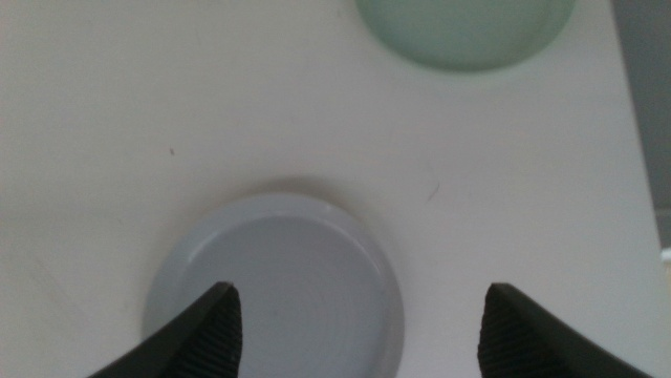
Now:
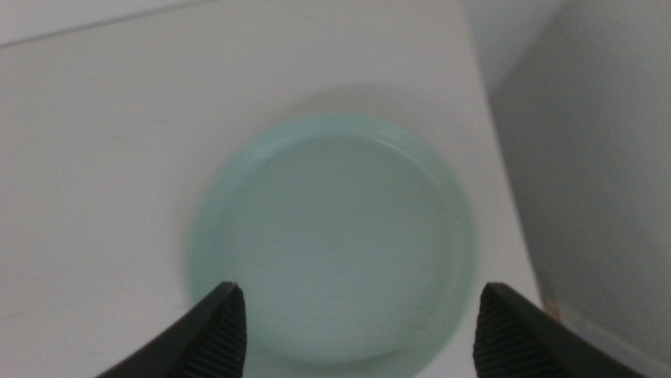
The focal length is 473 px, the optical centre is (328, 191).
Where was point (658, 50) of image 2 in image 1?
out of view
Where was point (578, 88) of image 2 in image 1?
out of view
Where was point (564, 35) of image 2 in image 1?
out of view
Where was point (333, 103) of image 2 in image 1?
out of view
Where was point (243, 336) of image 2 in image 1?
on the gripper
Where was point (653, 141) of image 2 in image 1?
out of view
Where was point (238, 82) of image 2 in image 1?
out of view
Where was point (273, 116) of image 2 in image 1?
out of view
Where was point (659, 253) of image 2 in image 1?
out of view
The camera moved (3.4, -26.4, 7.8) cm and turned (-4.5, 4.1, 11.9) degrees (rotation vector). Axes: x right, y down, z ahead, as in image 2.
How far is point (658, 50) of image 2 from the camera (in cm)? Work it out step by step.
In image 1: out of view, so can't triangulate
Depth by eye ≈ 34.6 cm
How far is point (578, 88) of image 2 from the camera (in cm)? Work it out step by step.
In image 1: out of view, so can't triangulate
Depth by eye ≈ 46.4 cm
